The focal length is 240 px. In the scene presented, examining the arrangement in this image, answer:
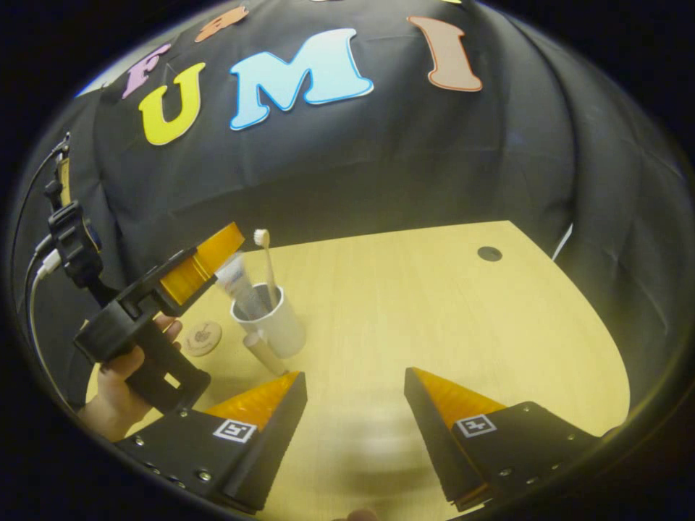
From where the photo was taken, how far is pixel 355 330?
343mm

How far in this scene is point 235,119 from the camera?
0.43 metres

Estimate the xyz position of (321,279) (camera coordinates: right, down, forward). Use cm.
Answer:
(-5.4, 4.4, 47.1)

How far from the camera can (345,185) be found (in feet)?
1.69

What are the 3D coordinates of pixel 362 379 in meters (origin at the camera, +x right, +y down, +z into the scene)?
(0.018, 0.175, 0.266)

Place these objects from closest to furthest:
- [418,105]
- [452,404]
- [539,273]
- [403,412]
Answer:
[452,404] → [403,412] → [539,273] → [418,105]

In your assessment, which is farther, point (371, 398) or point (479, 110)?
point (479, 110)

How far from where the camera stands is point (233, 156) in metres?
0.49

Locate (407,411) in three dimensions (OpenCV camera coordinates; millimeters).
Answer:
(70, 201, 213)

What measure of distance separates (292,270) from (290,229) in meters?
0.14

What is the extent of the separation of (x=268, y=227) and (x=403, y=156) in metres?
0.40

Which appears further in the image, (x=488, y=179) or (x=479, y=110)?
(x=488, y=179)

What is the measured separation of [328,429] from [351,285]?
0.29m

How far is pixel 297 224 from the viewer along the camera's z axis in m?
0.59

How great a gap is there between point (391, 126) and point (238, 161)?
37.9 cm

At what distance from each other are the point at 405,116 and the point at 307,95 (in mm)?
228

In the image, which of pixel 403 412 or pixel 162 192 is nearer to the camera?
pixel 403 412

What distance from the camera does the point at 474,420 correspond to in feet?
0.20

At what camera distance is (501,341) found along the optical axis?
0.853 feet

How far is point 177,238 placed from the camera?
63.5 centimetres

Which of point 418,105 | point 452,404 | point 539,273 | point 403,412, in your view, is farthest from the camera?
point 418,105

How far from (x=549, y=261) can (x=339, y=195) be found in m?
0.52

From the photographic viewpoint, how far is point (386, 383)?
255 millimetres
